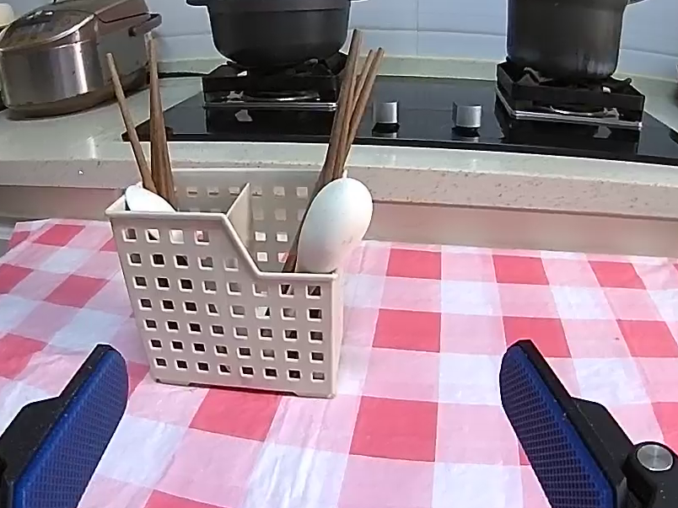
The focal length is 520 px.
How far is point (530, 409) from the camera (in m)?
0.097
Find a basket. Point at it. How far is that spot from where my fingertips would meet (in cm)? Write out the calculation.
Where the fingertips would meet: at (318, 358), depth ≈ 12.9 cm
Basket: at (219, 313), depth ≈ 34.0 cm
Forward = object depth - fingertip depth = 34.0 - 12.9 = 21.1 cm
Right of the fingertips ≈ -6.4 cm
Down from the fingertips ≈ 3.0 cm
Total distance = √(forward² + right² + down²) = √(21.1² + (-6.4)² + 3.0²) = 22.3 cm
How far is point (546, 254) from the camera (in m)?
0.542
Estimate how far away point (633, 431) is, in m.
0.299
